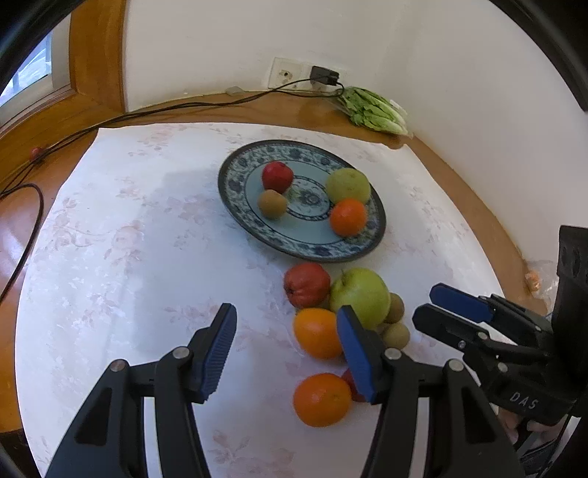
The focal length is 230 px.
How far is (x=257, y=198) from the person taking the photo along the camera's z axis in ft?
0.70

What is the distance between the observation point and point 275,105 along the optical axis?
41.4 cm

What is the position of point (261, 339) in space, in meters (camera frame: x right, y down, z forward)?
(-0.021, 0.068, 0.141)

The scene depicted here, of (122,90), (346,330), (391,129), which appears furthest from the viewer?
(391,129)

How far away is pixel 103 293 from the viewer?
4.71 inches

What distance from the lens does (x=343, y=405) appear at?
0.10 m

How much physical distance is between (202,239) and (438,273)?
0.860 feet

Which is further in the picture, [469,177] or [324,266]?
[469,177]

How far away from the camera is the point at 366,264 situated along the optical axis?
208 mm

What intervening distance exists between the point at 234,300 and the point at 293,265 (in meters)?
0.06

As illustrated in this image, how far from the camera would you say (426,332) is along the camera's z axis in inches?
4.64

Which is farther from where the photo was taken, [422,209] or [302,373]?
[422,209]

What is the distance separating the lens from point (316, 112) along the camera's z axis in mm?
444

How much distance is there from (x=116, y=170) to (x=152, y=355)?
210 mm

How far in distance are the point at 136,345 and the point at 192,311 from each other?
49mm

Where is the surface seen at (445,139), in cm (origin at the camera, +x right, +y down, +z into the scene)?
(48.0, -32.2, 54.8)

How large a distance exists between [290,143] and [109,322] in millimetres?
270

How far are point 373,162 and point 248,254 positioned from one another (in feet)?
0.91

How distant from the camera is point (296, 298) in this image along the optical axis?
147mm

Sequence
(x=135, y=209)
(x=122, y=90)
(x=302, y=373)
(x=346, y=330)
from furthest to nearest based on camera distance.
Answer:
(x=122, y=90)
(x=135, y=209)
(x=302, y=373)
(x=346, y=330)

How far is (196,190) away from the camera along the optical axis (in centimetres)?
20.5

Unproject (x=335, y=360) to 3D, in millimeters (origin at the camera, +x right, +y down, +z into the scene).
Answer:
(31, 87, 145)

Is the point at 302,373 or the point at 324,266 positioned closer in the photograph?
the point at 302,373
